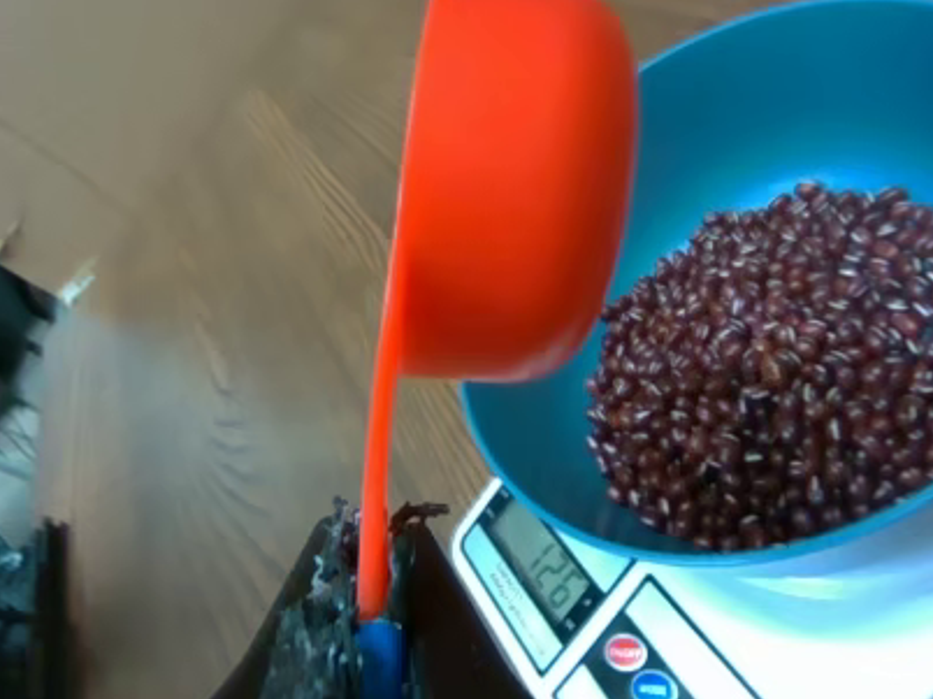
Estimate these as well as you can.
[INFO] axial distance tip to the white scale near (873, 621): 73 mm
[INFO] finger alignment to the blue bowl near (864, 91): right: 141 mm; up: 30 mm
[INFO] range to the orange plastic scoop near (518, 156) from gripper tips: 54 mm
[INFO] the blue bowl depth along approach from the fingertips: 158 mm
[INFO] the white scale L/R of the fingertips: right
